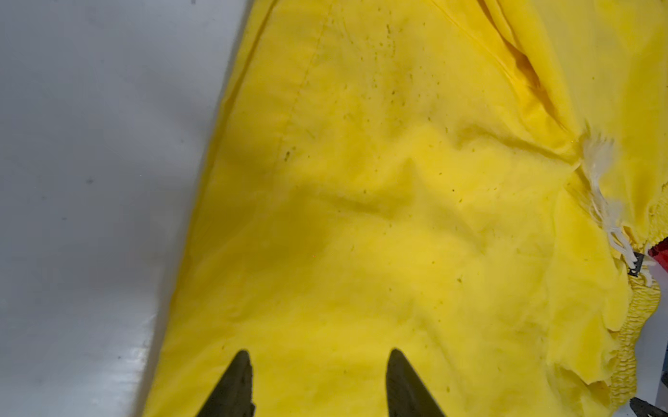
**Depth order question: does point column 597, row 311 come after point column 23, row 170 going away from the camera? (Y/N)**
Y

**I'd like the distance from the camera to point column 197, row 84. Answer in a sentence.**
It's roughly 4.4 inches from the lens.

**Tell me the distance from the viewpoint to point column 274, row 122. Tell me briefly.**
Roughly 5.0 inches.

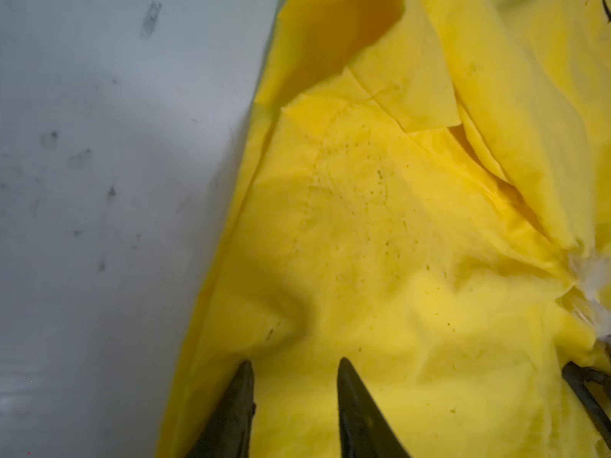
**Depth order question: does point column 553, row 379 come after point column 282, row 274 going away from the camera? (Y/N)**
Y

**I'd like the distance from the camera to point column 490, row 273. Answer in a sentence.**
It's roughly 6.1 inches from the lens.

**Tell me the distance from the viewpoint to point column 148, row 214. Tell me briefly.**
Roughly 3.0 inches.

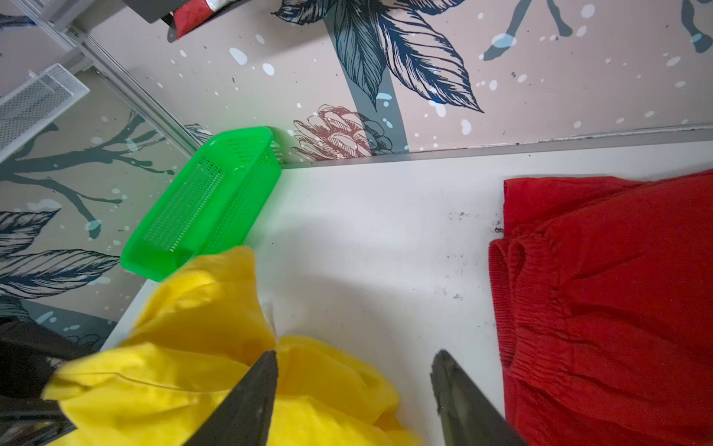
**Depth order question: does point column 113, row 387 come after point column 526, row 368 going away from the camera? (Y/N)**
N

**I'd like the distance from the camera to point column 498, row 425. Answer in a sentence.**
It's roughly 2.4 inches from the lens.

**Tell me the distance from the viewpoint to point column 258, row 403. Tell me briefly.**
Roughly 3.0 inches.

